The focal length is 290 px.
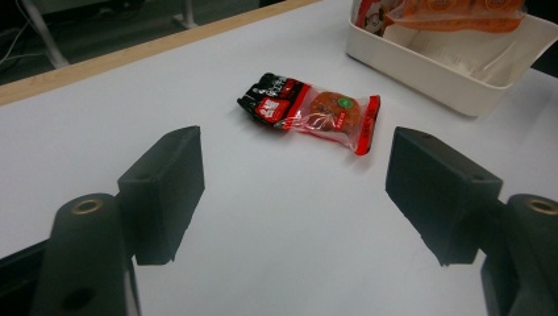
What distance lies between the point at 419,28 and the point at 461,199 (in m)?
0.384

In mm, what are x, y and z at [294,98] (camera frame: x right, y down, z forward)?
(18, -72, 342)

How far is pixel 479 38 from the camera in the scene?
410 mm

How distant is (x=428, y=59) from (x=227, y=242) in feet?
1.050

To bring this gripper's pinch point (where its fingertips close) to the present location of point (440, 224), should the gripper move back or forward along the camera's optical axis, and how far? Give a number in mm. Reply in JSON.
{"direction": "back", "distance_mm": 26}

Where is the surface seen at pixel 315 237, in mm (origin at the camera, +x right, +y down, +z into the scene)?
(30, 66, 240)

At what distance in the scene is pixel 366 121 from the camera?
12.65 inches

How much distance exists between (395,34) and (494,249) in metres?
0.420

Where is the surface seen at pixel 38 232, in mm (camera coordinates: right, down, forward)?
(-188, 58, 222)

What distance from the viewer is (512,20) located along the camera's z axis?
36.5cm

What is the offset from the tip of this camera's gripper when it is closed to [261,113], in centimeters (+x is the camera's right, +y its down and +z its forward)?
(-2.4, -4.5, 21.0)

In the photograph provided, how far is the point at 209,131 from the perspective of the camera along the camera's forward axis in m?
0.313

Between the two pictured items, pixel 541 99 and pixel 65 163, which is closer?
pixel 65 163

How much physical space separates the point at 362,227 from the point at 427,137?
0.170m

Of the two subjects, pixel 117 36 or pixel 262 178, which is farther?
pixel 117 36

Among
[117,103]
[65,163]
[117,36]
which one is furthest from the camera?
[117,36]

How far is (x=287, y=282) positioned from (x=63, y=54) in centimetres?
187.7

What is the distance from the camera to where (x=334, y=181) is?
282 millimetres

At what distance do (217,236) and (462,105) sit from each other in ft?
1.085

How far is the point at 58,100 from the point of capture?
32.4 centimetres

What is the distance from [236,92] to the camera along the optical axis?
36.2cm

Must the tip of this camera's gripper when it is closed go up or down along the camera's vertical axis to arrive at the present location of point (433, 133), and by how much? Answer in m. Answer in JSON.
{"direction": "up", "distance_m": 0.025}

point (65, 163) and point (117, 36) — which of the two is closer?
point (65, 163)

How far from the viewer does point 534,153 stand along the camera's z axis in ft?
1.101

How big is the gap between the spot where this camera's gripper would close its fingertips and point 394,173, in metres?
0.039

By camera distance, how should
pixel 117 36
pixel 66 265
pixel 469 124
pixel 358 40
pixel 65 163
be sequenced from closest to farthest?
pixel 66 265 → pixel 65 163 → pixel 469 124 → pixel 358 40 → pixel 117 36

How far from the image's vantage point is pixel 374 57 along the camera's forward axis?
0.406 metres
